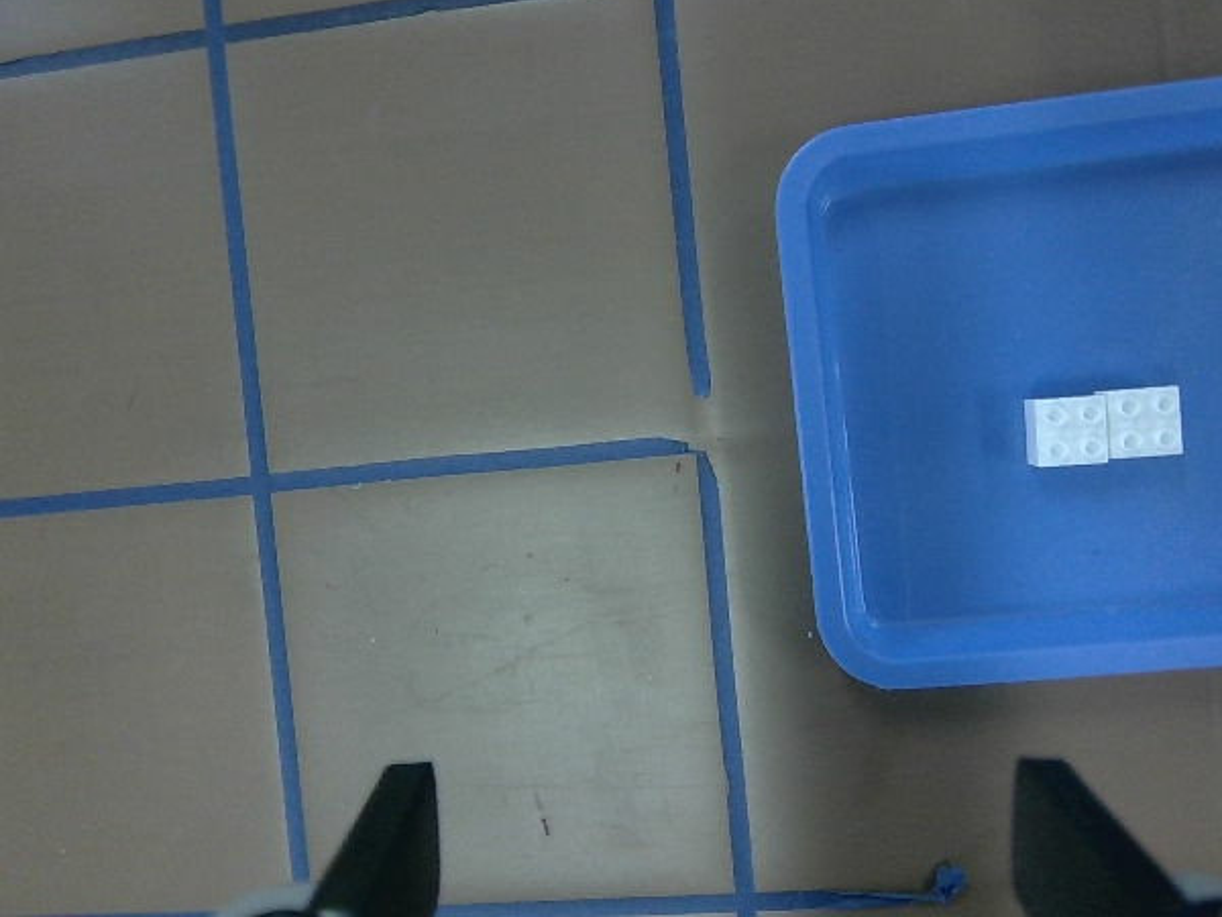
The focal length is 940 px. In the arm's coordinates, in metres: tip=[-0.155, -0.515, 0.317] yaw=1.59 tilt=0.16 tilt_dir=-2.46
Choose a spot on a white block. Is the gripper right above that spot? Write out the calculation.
White block: at (1066, 426)
Spot straight below the gripper: (749, 550)
Gap right in the picture ≈ 0.149 m
Gap up in the picture ≈ 0.058 m
Picture right, in the arm's axes = (cos(yaw), sin(yaw)) = (cos(1.59), sin(1.59)) = (-0.019, 1.000)
Picture up, in the arm's axes = (-sin(yaw), cos(yaw)) = (-1.000, -0.019)
Move = gap right * picture right + gap up * picture up = 0.149 * (-0.019, 1.000) + 0.058 * (-1.000, -0.019) = (-0.061, 0.148) m
Goal = tip + move = (-0.155, -0.515) + (-0.061, 0.148) = (-0.216, -0.367) m
Distance to move = sqrt((-0.061)^2 + 0.148^2) = 0.160 m
Lined up (within 0.02 m)? 0.160 >= 0.02, so no
